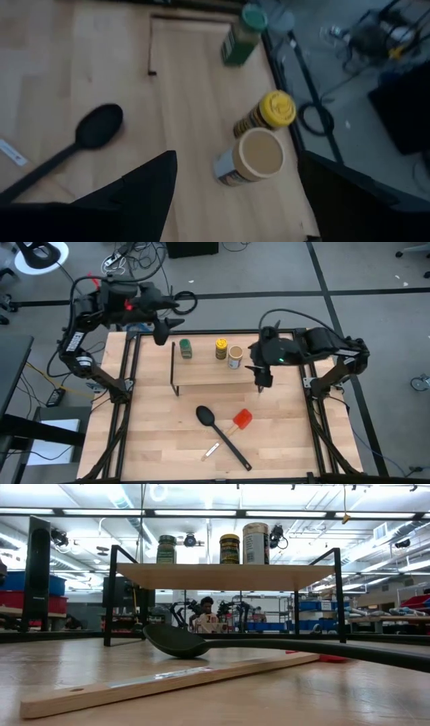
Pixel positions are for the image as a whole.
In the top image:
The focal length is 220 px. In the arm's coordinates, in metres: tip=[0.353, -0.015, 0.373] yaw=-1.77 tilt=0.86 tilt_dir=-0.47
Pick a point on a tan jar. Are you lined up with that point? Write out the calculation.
Tan jar: pixel (252, 158)
Going straight down, the gripper lands at: (166, 212)
Error right in the picture ≈ 0.068 m
Error up in the picture ≈ 0.042 m
Picture right, in the arm's axes = (cos(yaw), sin(yaw)) = (cos(-1.77), sin(-1.77)) = (-0.198, -0.980)
Picture up, in the arm's axes = (-sin(yaw), cos(yaw)) = (0.980, -0.198)
Move = error right × picture right + error up × picture up = 0.068 × (-0.198, -0.980) + 0.042 × (0.980, -0.198) = (0.028, -0.075) m
Target = tip + move = (0.353, -0.015) + (0.028, -0.075) = (0.381, -0.090) m
Length of the move = √(0.028² + (-0.075)²) = 0.080 m
Lined up (within 0.02 m)? 0.080 ≥ 0.02, so no
